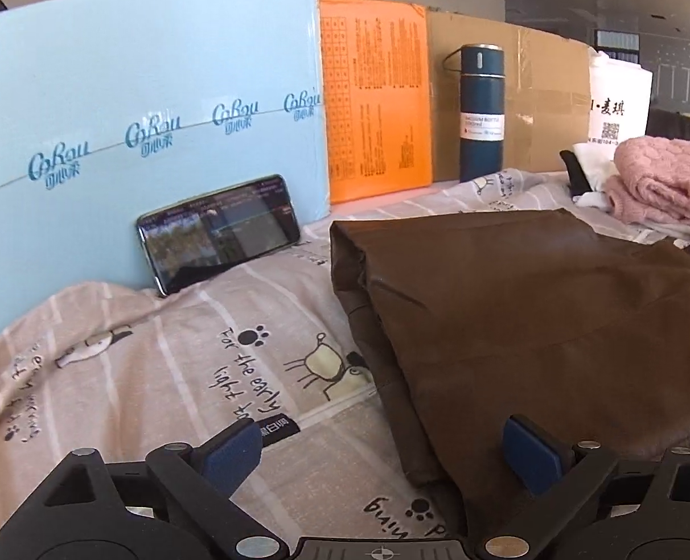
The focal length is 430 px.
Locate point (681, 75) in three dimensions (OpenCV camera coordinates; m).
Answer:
(4.070, -2.723, 3.612)

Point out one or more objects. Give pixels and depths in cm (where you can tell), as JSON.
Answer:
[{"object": "phone", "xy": [219, 233], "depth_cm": 35.7}, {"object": "printed cartoon bedsheet", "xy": [167, 361], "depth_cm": 23.7}, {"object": "brown garment", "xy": [565, 321]}, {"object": "light blue board", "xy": [115, 116], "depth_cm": 27.7}, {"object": "orange printed sheet", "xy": [377, 99], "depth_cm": 51.2}, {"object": "dark blue flask", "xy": [481, 113], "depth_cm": 52.2}]

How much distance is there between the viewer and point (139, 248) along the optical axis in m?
0.325

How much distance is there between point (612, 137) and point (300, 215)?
2.542 feet

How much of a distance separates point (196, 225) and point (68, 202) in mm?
113

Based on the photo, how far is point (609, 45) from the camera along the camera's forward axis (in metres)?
4.262

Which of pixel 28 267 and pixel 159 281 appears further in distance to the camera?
pixel 159 281

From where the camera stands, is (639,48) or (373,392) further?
(639,48)

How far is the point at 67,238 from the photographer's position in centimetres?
27.6

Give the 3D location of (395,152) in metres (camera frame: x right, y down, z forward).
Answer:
(0.066, -0.171, 0.551)

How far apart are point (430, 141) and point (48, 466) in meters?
0.566

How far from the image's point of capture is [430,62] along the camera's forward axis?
1.737ft

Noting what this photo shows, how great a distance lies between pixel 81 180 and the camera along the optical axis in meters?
0.272

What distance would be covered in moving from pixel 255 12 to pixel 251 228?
0.684 feet

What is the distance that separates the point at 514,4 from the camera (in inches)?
182.50

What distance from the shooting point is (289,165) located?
0.417m

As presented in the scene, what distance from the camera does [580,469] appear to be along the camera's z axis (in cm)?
7.6

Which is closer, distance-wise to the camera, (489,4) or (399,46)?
(399,46)
